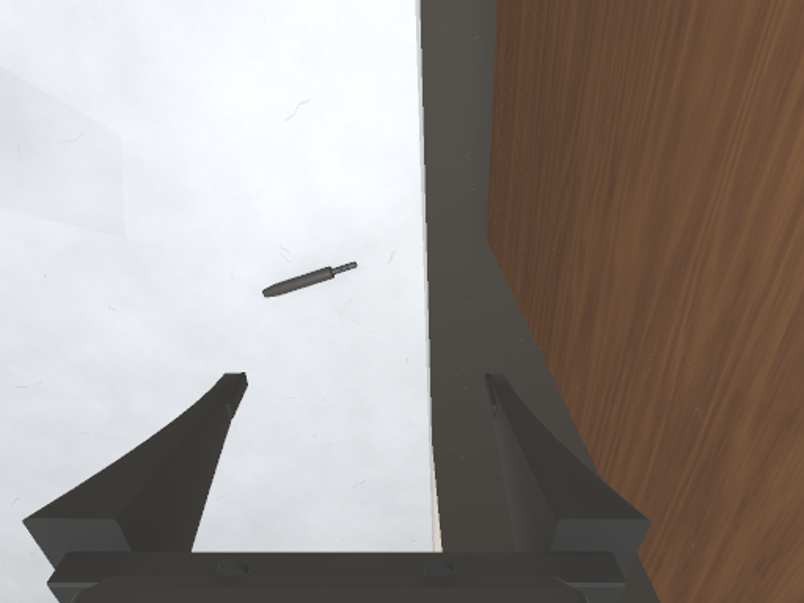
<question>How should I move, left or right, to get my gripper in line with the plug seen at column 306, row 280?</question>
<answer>Left, I think.</answer>
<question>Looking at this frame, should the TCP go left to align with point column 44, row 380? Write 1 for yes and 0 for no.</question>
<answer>1</answer>
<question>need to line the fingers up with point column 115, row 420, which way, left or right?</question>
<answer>My answer: left.</answer>
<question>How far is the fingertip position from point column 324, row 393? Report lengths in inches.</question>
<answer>It's 6.0 inches.</answer>
